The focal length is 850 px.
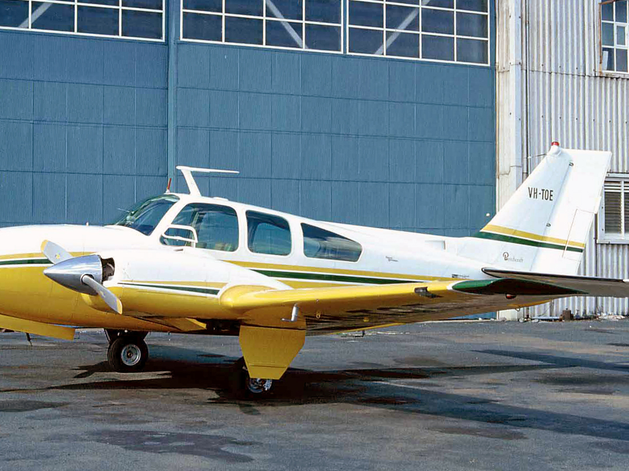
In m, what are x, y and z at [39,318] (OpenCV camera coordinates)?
(-3.30, 0.99, 10.08)

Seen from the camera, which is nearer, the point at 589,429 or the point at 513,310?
the point at 589,429

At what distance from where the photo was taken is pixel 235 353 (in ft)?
50.3

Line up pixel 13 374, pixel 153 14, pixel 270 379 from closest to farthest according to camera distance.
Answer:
pixel 270 379, pixel 13 374, pixel 153 14

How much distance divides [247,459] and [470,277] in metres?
6.08

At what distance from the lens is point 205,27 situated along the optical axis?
22074 mm

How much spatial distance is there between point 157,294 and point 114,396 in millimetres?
1827

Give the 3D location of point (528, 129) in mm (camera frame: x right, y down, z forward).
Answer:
(6101, -3035, 24746)

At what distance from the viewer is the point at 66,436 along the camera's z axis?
25.4ft

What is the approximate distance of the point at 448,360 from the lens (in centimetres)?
1478

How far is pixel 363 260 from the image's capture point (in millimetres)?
11558

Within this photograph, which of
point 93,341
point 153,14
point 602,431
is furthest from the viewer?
point 153,14

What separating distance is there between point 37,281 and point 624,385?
312 inches

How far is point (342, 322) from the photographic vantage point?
33.9 feet

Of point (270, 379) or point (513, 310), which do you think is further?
point (513, 310)

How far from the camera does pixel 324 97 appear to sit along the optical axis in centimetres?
2326

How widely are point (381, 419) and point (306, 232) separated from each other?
10.00ft

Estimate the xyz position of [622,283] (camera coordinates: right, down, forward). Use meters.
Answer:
(2.66, 0.41, 7.49)

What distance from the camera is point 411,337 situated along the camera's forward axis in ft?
62.7

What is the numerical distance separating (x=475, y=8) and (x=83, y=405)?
19202 mm

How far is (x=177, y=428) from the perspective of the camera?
8317mm

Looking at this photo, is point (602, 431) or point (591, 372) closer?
point (602, 431)

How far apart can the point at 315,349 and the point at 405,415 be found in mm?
6803
